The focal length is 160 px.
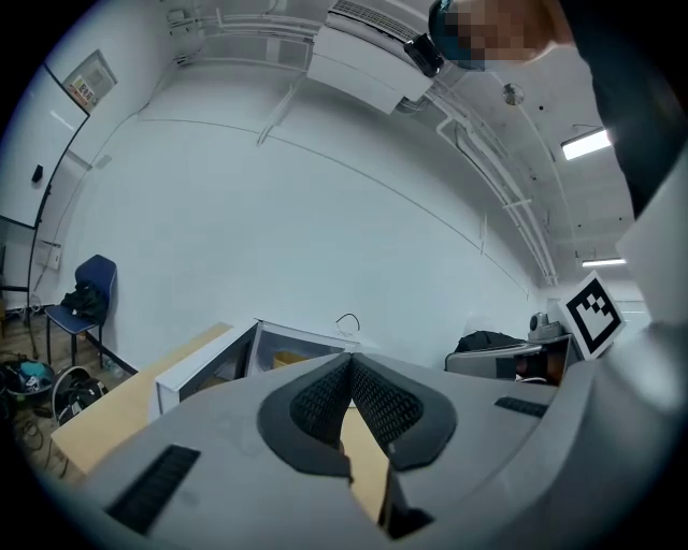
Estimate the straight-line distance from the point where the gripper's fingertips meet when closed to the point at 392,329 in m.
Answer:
1.207

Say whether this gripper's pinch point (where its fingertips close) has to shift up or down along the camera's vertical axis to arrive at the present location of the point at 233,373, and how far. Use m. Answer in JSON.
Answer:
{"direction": "down", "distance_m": 0.191}

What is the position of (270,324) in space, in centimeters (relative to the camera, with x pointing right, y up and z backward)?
(-21.7, -14.7, -43.2)

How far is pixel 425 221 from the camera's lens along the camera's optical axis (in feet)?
4.472

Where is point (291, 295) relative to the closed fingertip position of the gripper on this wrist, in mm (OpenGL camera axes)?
(-338, -80, -852)

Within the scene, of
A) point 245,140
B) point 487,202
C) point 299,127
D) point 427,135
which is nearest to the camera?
point 245,140

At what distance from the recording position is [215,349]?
189mm

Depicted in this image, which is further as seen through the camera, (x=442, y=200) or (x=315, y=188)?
(x=442, y=200)

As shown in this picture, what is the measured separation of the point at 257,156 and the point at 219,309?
3.417 ft

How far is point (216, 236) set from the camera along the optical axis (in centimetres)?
80.9

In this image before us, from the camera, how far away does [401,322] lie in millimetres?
1229

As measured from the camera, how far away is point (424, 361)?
131.0 centimetres

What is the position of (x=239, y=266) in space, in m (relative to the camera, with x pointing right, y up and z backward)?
(-0.627, 0.043, -0.856)

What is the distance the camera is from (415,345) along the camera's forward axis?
4.185ft

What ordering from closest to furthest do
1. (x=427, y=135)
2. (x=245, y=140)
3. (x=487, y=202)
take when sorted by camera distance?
(x=245, y=140) < (x=427, y=135) < (x=487, y=202)

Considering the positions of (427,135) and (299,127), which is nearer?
(299,127)

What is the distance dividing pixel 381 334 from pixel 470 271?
1.311 m

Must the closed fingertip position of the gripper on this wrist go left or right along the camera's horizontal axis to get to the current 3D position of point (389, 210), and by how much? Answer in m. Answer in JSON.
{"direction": "right", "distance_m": 0.347}

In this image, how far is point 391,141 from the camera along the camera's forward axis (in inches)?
51.06

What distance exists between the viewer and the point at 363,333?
3.675ft

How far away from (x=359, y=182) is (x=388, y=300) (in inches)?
37.00

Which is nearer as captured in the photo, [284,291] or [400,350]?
[284,291]

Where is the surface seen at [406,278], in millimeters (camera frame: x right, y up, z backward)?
(493, -36, -1259)

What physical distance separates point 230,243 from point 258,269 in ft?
0.768

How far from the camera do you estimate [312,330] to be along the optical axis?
0.495 meters

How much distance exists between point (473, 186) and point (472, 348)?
7.358ft

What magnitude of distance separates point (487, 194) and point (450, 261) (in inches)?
64.06
